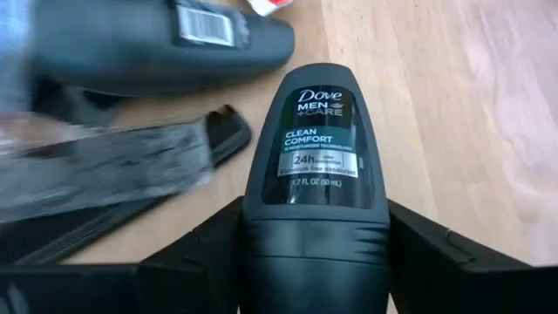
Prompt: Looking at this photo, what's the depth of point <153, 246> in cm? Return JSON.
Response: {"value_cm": 13.0}

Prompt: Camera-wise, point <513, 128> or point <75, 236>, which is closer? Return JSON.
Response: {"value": "point <75, 236>"}

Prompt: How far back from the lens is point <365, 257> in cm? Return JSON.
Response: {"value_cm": 7.3}

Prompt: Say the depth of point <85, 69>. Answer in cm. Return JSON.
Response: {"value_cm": 11.5}

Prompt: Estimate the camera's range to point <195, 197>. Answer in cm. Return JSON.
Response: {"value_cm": 13.9}

